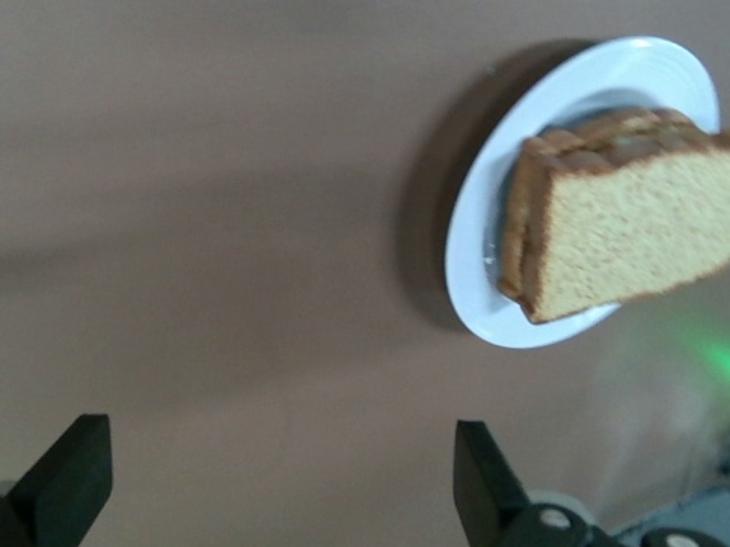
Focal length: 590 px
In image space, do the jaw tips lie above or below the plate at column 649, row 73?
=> below
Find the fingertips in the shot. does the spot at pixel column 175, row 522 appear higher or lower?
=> lower
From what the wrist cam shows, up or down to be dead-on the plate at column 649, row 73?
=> up
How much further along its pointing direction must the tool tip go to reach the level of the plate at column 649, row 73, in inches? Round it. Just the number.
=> 7
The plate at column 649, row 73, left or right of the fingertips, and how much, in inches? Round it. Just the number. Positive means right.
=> 8
